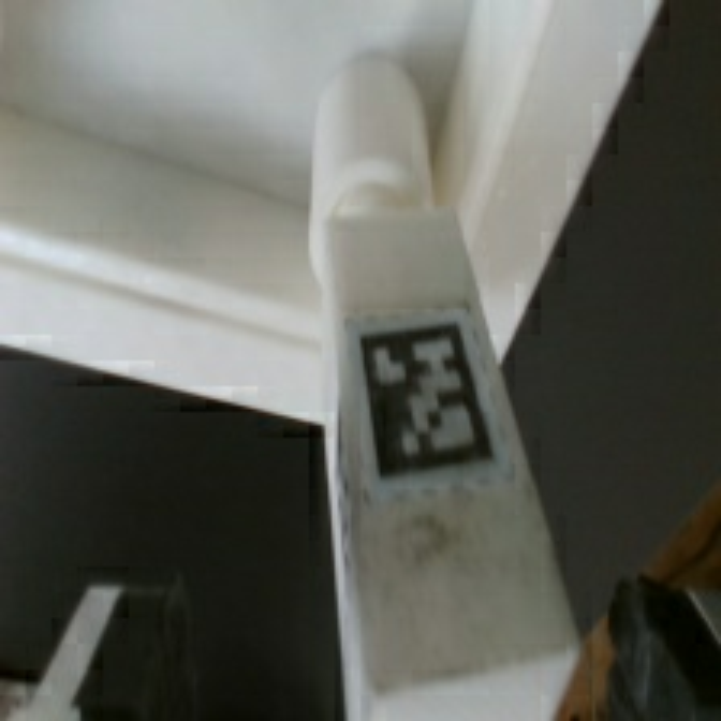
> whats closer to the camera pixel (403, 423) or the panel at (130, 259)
pixel (403, 423)
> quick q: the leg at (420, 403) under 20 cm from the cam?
yes
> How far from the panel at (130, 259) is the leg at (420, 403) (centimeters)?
about 9.0 cm
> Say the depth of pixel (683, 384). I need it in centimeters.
about 20.9 cm
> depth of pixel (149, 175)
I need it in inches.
about 6.0 in
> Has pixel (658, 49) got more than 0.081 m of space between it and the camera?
yes
